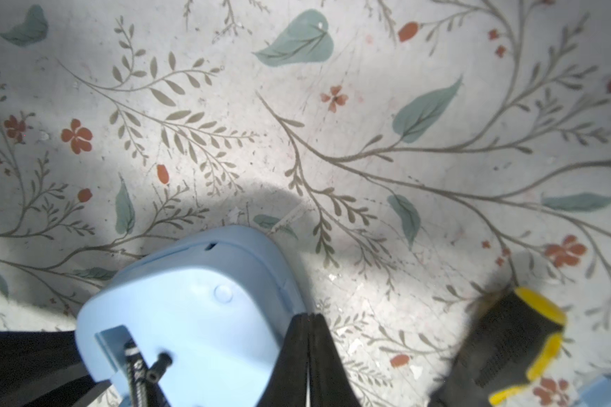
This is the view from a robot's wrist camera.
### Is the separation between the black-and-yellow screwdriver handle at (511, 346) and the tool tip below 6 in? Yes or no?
yes

